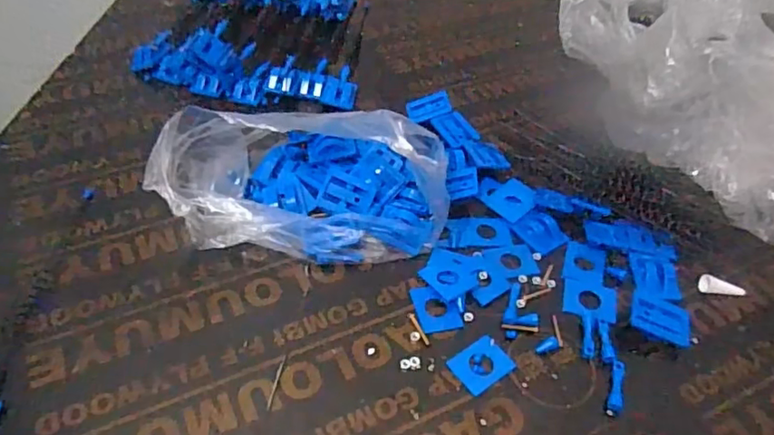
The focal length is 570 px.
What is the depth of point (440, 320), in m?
0.441
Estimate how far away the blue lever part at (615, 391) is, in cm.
40.3
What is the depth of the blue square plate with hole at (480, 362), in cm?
41.0
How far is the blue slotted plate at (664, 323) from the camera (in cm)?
43.6
